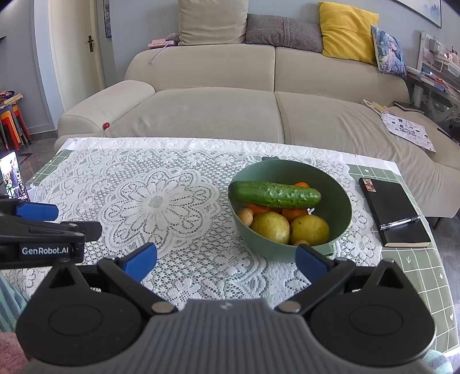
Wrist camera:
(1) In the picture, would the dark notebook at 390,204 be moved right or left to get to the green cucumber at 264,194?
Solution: left
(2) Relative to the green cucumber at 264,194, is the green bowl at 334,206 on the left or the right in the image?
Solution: right
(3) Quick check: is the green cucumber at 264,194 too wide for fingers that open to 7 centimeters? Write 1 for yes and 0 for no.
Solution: 0
